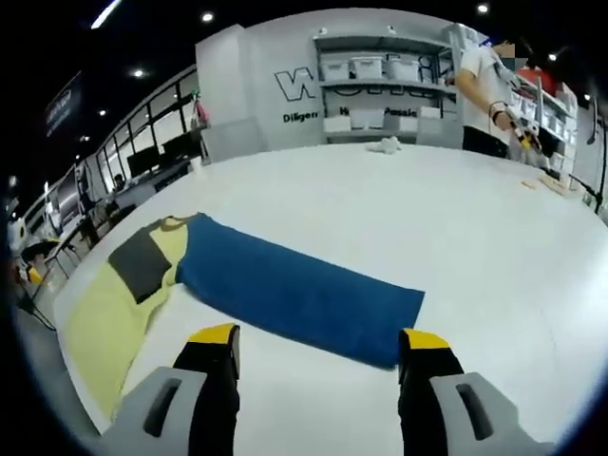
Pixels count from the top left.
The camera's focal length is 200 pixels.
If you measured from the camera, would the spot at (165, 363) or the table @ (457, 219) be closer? The spot at (165, 363), by the look of it.
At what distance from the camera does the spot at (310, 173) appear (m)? I'd estimate 0.546 metres.
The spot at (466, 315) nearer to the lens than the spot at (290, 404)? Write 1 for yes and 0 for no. 0
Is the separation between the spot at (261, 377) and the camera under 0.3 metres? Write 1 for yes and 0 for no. 1
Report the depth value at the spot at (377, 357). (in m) Roughly 0.134 metres.
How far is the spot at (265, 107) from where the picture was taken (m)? The camera is 2.217 metres from the spot at (265, 107).
